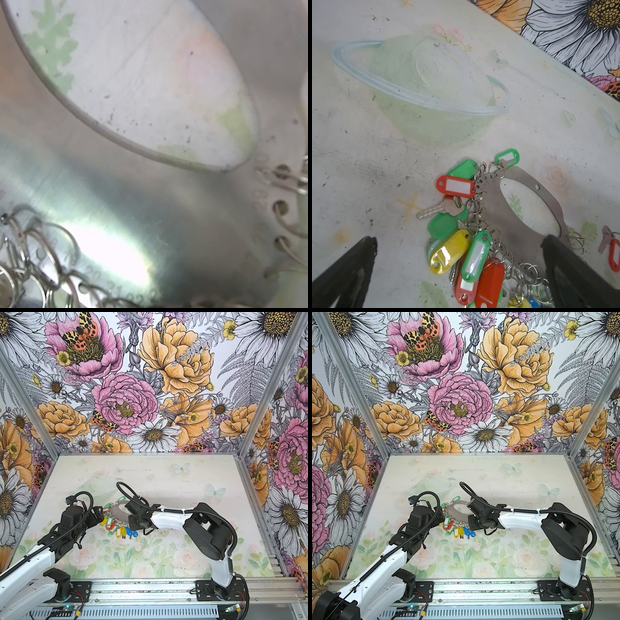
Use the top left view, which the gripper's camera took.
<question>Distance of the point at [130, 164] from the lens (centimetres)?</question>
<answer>roughly 10.3 centimetres</answer>
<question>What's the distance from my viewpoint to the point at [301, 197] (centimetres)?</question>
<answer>roughly 9.2 centimetres</answer>
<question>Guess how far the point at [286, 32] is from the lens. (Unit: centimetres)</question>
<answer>roughly 9.4 centimetres</answer>
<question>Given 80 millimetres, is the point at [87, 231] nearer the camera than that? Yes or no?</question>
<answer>no</answer>
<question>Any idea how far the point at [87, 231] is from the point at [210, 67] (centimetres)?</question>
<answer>roughly 6.8 centimetres</answer>
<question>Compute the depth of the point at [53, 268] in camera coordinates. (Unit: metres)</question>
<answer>roughly 0.108 metres</answer>
